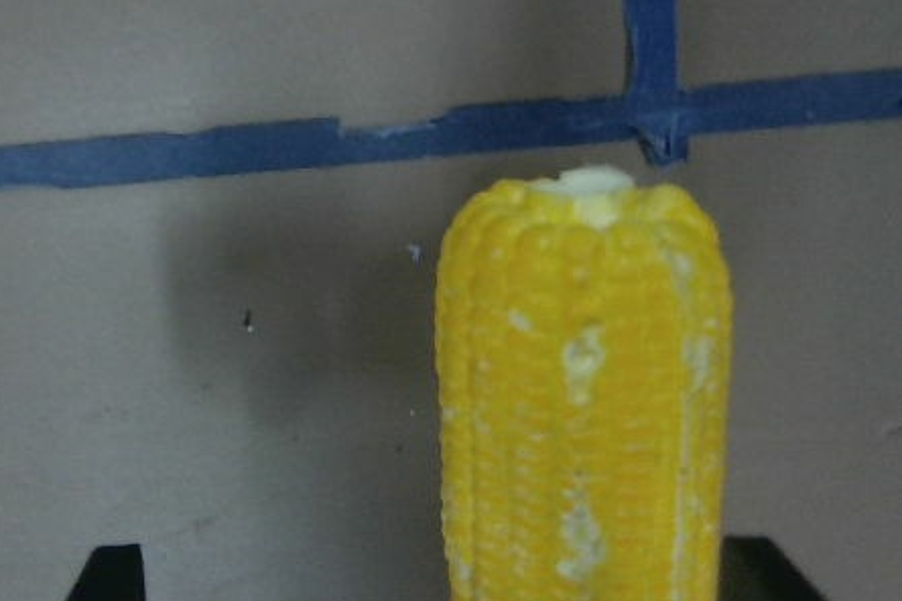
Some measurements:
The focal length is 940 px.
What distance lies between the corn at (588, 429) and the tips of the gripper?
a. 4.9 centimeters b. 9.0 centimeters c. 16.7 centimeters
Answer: a
